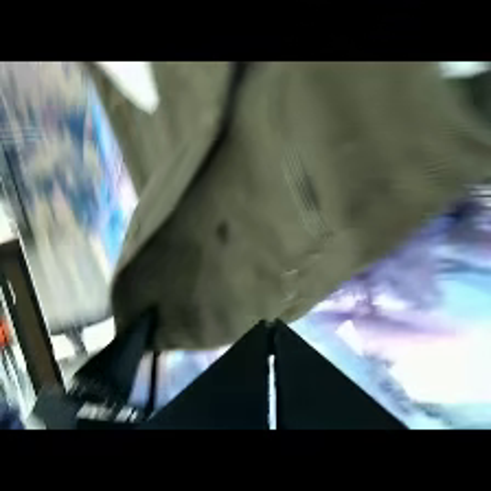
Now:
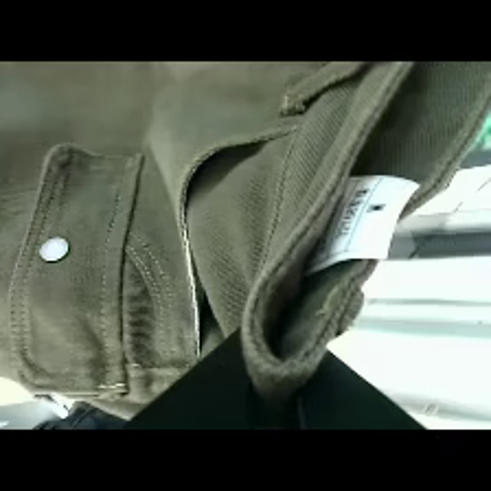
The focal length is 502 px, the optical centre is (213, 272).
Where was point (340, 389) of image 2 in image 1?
on the gripper
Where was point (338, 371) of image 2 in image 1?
on the gripper
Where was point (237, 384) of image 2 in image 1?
on the gripper
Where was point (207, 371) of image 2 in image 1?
on the gripper
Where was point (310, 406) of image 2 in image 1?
on the gripper
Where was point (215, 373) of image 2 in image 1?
on the gripper
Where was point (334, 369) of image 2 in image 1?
on the gripper
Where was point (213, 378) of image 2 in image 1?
on the gripper
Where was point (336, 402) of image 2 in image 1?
on the gripper
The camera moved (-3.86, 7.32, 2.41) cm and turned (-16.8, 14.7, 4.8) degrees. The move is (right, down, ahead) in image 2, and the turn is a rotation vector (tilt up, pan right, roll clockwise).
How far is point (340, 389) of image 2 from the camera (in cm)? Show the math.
In image 1: it moves with the camera, so can't triangulate
Depth: about 11.5 cm
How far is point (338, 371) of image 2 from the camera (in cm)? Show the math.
In image 1: it moves with the camera, so can't triangulate
Depth: about 12.4 cm
